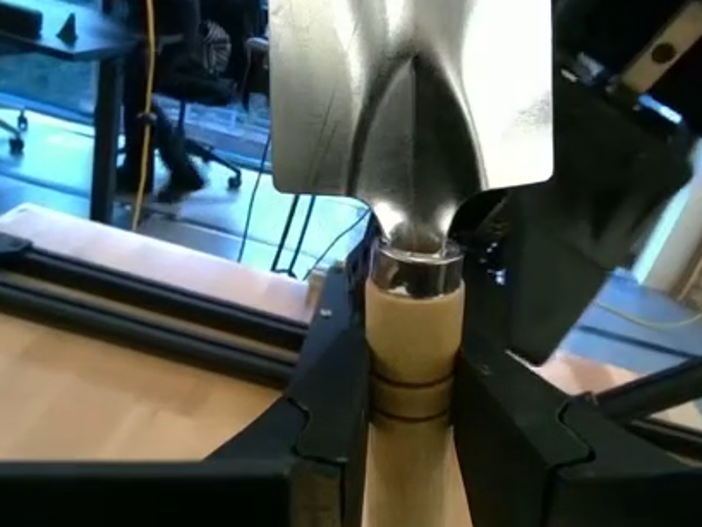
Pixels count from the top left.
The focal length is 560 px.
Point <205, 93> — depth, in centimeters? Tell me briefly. Relative to the camera, point <205, 93> sits at a depth of 255.5cm.
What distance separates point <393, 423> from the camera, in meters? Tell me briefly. The estimated depth of point <393, 423> from the camera is 0.093m.
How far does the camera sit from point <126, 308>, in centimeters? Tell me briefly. Point <126, 308> sits 47.5cm from the camera.
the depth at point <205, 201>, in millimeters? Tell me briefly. From where the picture was taken, point <205, 201> is about 2644mm away.
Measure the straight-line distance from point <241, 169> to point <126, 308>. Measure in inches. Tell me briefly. In the real scene, point <241, 169> and point <126, 308> are separated by 103.5in, point to point.
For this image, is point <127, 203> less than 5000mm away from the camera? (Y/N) Y.
